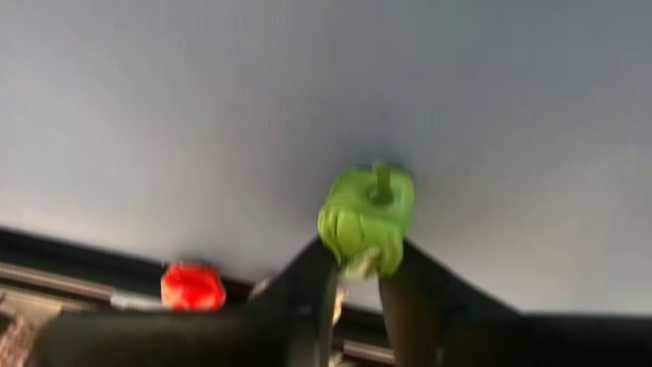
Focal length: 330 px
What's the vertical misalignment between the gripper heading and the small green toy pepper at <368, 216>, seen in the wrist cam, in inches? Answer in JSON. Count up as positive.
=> {"up_in": 0.8}
